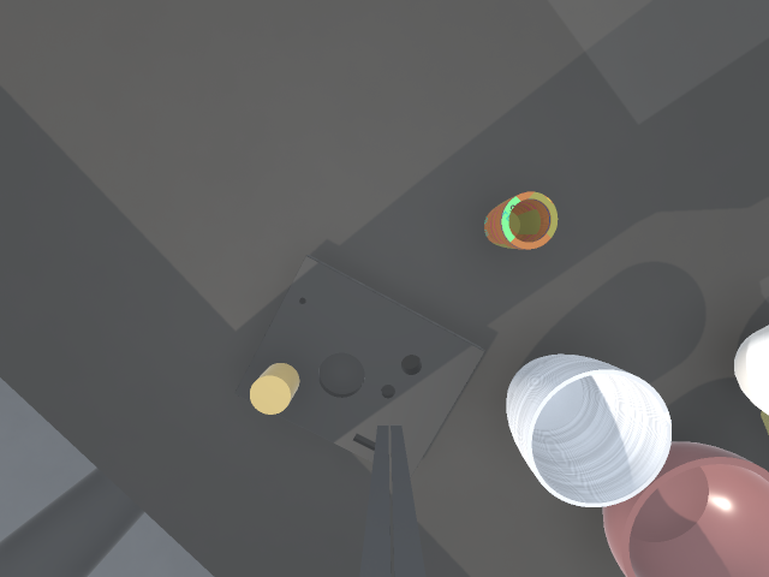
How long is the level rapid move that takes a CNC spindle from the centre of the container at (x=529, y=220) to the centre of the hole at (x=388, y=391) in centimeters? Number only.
12.9
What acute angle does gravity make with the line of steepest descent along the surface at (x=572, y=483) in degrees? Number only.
3
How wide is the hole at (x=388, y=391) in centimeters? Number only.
0.9
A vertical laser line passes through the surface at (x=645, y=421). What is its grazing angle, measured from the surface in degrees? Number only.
3
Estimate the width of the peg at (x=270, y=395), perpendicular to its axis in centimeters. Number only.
2.3
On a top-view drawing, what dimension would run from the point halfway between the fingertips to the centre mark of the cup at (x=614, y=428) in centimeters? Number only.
10.9
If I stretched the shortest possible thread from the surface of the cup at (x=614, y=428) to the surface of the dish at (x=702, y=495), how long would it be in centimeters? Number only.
2.3
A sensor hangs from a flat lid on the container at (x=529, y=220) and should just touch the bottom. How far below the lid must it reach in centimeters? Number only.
3.3
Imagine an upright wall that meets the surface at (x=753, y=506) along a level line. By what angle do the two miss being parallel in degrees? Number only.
17
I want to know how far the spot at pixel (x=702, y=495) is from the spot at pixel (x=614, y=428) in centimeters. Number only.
10.7
